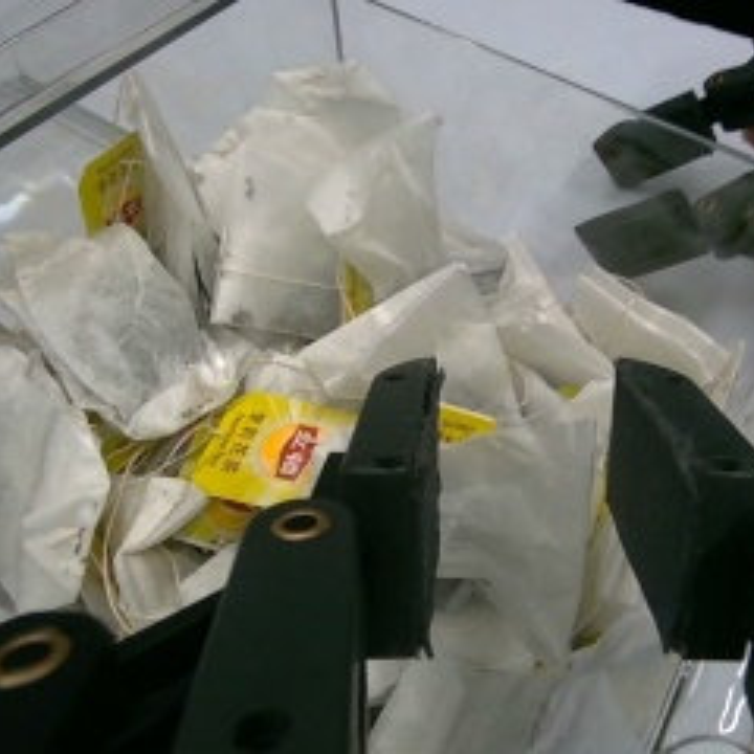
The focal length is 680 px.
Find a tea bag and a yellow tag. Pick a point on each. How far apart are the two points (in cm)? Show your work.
Tea bag: pixel (36, 472), depth ≈ 13.2 cm
Yellow tag: pixel (114, 174), depth ≈ 15.7 cm
Difference across the image ≈ 6.6 cm
Depth difference = 15.7 - 13.2 = 2.5 cm
Straight-line distance = √(difference across the image² + depth difference²) = √(6.6² + 2.5²) = 7.1 cm
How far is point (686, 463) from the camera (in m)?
0.074
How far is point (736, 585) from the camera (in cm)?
7.4
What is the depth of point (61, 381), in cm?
14.3
